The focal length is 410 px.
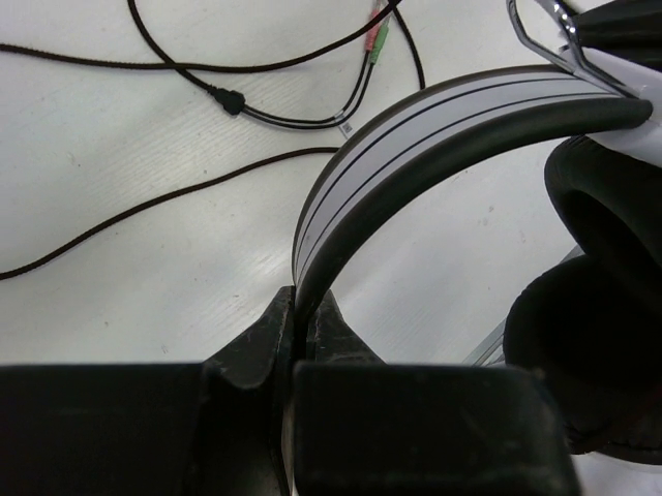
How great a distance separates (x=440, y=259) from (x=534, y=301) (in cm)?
18.8

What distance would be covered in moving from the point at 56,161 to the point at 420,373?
1.029ft

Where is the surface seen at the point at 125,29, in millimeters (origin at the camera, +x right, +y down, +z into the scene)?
(-139, -157, 283)

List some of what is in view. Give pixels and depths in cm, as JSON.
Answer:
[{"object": "curved headband", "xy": [433, 123], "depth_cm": 10.6}, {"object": "black padded ear cup", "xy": [595, 310], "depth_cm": 18.8}]

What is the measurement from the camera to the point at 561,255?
452mm

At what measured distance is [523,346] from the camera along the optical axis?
0.648ft

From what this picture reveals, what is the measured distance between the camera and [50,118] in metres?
0.27

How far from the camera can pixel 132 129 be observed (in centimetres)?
28.9

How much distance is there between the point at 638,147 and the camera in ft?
0.33

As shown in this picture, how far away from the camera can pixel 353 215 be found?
0.330 feet

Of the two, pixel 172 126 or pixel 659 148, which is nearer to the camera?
pixel 659 148

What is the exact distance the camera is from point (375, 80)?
355 mm

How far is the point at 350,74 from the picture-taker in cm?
34.6

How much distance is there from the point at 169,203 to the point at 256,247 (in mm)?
74

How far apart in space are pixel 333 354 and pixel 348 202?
0.04 meters

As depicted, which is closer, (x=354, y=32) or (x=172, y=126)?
(x=172, y=126)

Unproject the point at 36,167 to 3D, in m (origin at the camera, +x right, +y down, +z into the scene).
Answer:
(-0.192, -0.056, 0.269)

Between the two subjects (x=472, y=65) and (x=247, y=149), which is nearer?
(x=247, y=149)
